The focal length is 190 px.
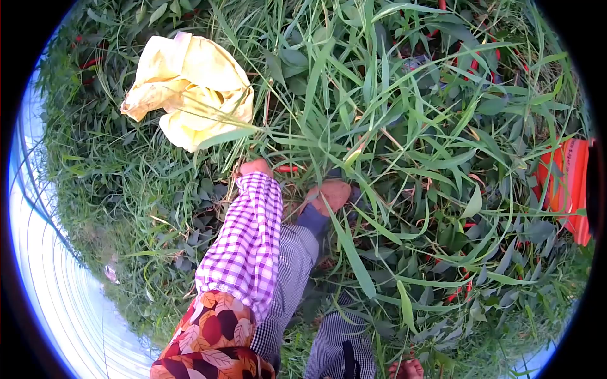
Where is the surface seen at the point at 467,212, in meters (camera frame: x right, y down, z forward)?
(0.253, 0.036, 0.222)

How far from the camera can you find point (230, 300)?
0.166 m

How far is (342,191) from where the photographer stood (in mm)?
438

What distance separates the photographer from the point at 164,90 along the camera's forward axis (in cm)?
29.3

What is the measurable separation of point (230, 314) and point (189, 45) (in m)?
0.425

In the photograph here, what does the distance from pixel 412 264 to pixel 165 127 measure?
641 millimetres

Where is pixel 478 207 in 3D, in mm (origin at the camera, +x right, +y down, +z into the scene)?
(275, 28, 216)

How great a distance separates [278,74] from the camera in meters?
0.311

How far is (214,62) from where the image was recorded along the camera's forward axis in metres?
0.288

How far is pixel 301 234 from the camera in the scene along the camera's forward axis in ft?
1.495

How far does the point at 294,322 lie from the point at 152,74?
2.741 feet

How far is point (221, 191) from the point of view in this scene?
0.600 meters

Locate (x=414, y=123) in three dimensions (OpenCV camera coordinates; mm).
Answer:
(167, -103, 251)

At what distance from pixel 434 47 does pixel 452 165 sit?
0.405 m

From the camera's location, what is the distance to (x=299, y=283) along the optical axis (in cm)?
43.4

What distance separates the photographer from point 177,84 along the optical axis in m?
0.309

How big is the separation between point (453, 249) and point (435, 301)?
0.284 m
